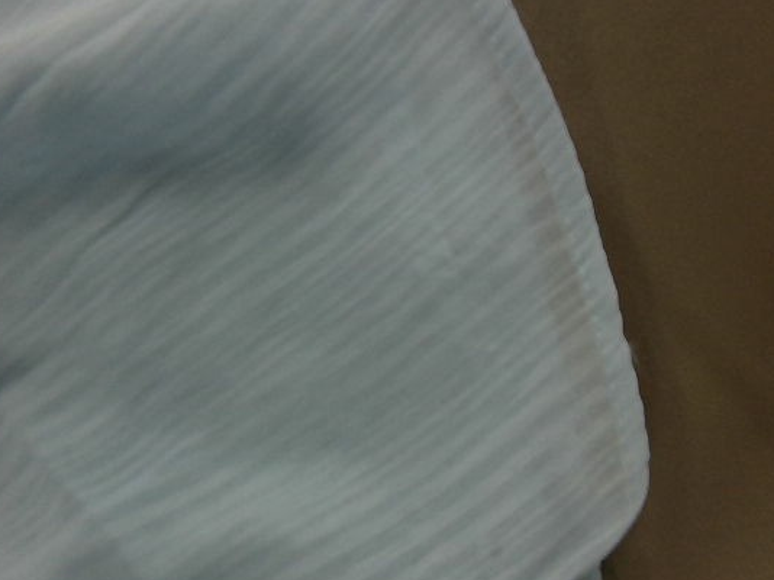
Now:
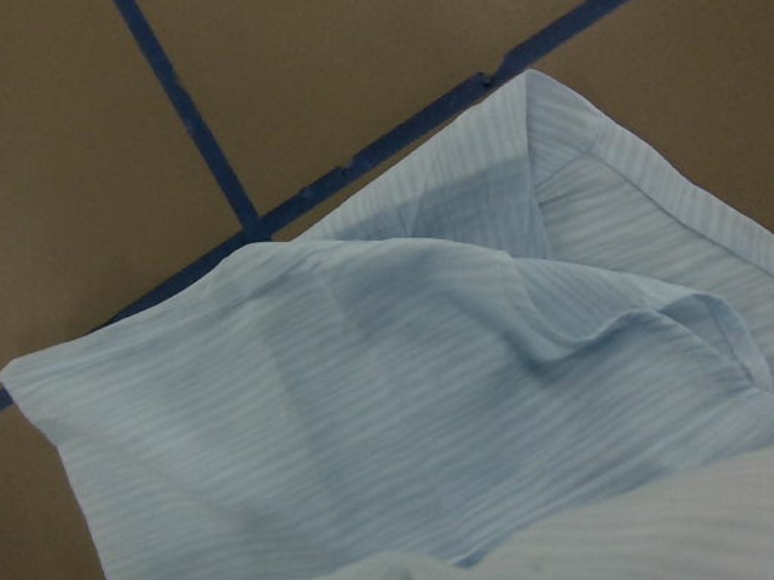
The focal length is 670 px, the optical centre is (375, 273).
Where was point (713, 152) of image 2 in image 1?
out of view
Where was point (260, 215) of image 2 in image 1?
out of view
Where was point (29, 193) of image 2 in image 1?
out of view
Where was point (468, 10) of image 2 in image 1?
out of view
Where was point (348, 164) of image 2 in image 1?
out of view
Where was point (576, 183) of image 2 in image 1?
out of view
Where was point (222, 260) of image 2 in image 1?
out of view
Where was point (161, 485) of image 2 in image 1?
out of view
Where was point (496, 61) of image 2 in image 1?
out of view
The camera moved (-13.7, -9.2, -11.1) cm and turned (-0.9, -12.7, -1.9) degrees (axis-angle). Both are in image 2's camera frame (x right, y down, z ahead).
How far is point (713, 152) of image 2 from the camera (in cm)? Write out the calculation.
Same point in image 1: out of view, so can't triangulate
Estimated depth ≈ 26.5 cm
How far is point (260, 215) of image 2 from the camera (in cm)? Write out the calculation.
Same point in image 1: out of view, so can't triangulate
Estimated depth ≈ 31.3 cm
